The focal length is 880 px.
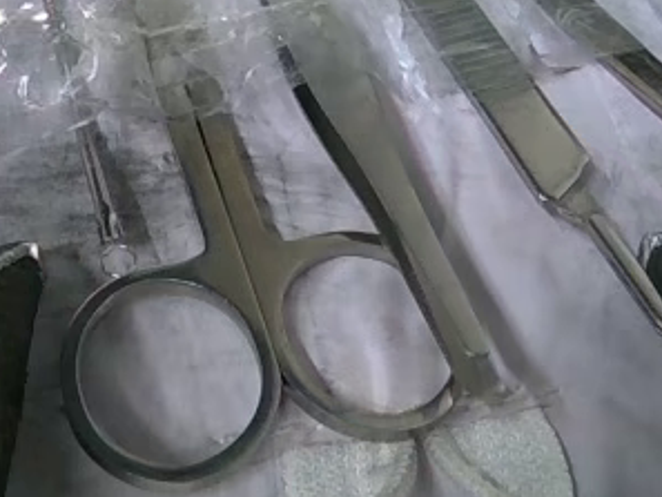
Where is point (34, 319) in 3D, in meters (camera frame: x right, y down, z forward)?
(-0.034, 0.008, 0.097)

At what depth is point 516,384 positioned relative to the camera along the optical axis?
9.7cm

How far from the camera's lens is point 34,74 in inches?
4.71

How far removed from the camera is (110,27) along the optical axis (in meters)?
0.126

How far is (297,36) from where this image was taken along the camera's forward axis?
0.415ft

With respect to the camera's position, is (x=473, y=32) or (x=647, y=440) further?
(x=473, y=32)

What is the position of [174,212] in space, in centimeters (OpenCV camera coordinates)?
(-2.0, -0.5, 10.8)

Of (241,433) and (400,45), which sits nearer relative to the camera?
(241,433)

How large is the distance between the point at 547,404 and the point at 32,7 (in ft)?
0.307

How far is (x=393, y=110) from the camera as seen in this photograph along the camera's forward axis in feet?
0.392

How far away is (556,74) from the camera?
0.420ft

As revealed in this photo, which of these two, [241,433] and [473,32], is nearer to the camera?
[241,433]

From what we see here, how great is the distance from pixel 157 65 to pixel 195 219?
0.092 ft

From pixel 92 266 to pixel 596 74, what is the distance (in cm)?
7.4

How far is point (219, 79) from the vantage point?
122 mm

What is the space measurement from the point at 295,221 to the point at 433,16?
0.137 feet

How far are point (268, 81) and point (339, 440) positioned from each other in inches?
2.12

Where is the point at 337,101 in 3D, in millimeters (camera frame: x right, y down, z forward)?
(1, -20, 119)

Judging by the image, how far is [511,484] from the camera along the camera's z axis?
0.089 m

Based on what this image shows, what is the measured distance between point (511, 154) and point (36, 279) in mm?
61

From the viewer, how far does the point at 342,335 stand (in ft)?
0.327
